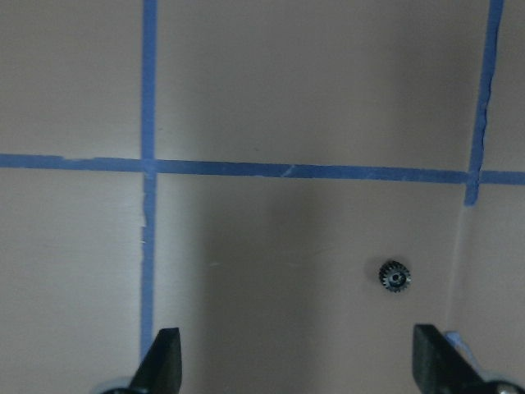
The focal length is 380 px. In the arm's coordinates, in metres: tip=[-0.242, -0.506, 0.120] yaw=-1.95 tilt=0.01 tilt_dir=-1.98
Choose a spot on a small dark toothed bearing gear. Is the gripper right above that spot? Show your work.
Small dark toothed bearing gear: pixel (394, 275)
Spot straight below the gripper: (279, 252)
Offset right in the image ≈ 0.089 m
Offset up in the image ≈ -0.020 m
Image right, in the arm's axes = (cos(yaw), sin(yaw)) = (cos(-1.95), sin(-1.95)) = (-0.370, -0.929)
Image up, in the arm's axes = (-sin(yaw), cos(yaw)) = (0.929, -0.370)
Move = offset right * image right + offset up * image up = 0.089 * (-0.370, -0.929) + (-0.020) * (0.929, -0.370) = (-0.052, -0.075) m
Goal = tip + move = (-0.242, -0.506) + (-0.052, -0.075) = (-0.294, -0.581) m
Length of the move = sqrt((-0.052)^2 + (-0.075)^2) = 0.091 m
Lined up (within 0.02 m)? 0.091 >= 0.02, so no
